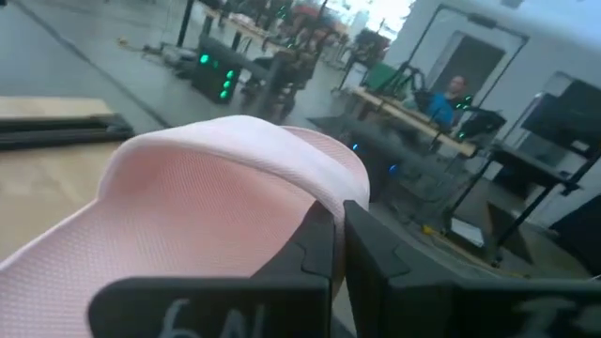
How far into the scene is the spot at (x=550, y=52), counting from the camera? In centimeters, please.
about 337.3 cm
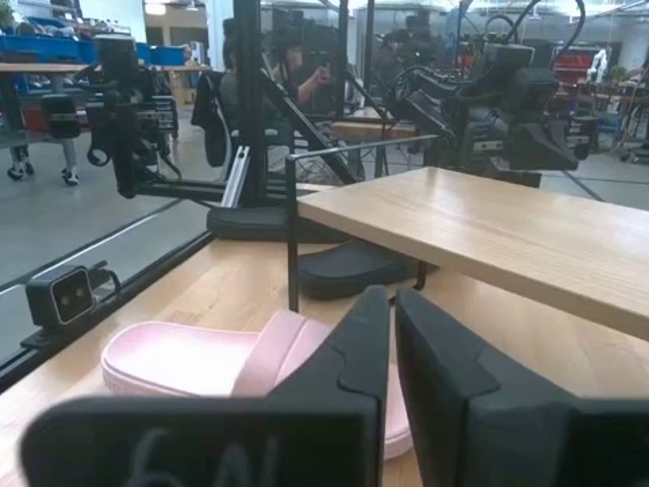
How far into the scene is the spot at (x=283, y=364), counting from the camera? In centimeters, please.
about 28.9 cm
